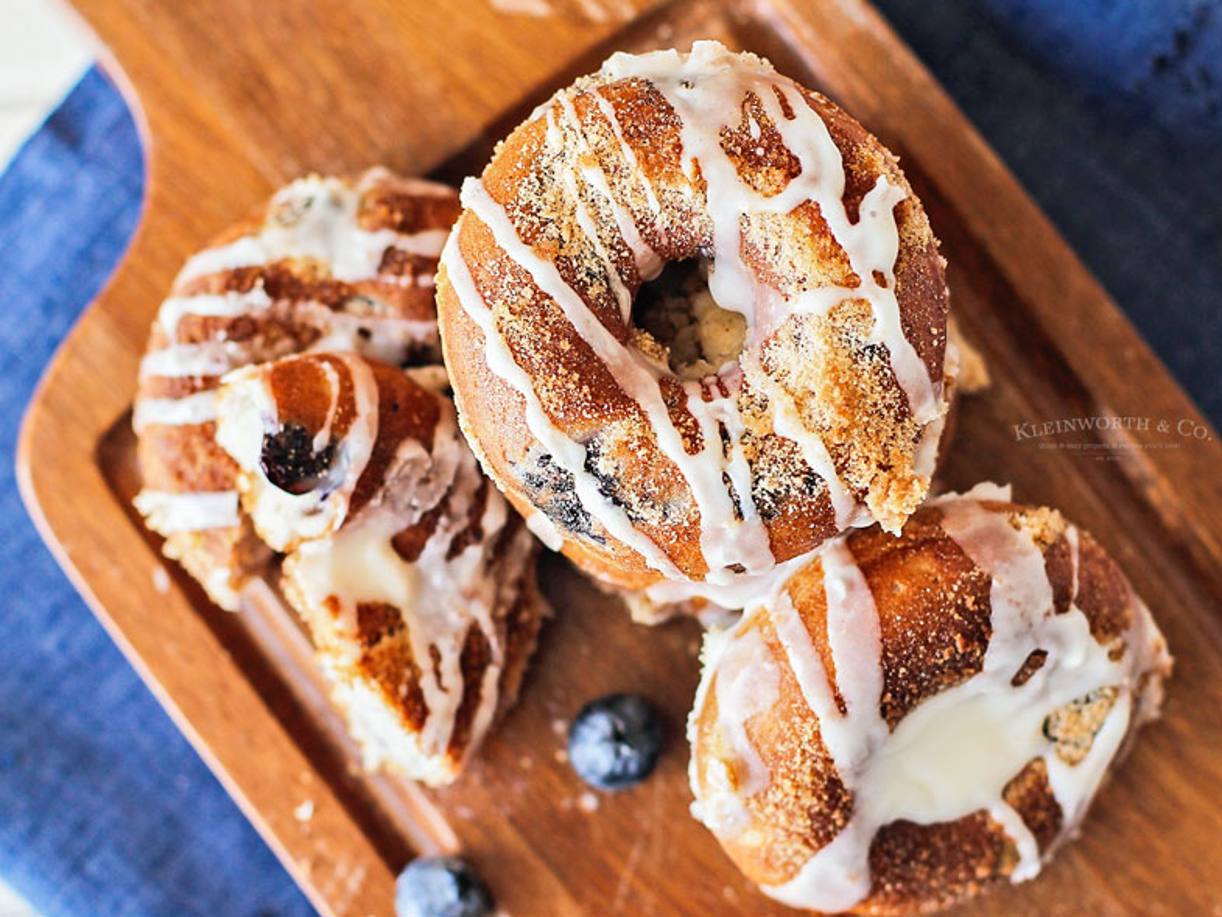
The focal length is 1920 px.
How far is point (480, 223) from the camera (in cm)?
23.3
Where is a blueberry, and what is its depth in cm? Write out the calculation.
Position in the image: (615, 741)
Endpoints: (587, 782), (645, 699)
Size in the image = sqrt((645 - 587)^2 + (782 - 699)^2) = 101 px
Actual size: about 1.5 cm
Distance from the camera = focal length * actual size / size in the image = 1920 * 1.5 / 101 = 28.5 cm
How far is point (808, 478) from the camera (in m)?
0.229
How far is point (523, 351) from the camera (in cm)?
22.9
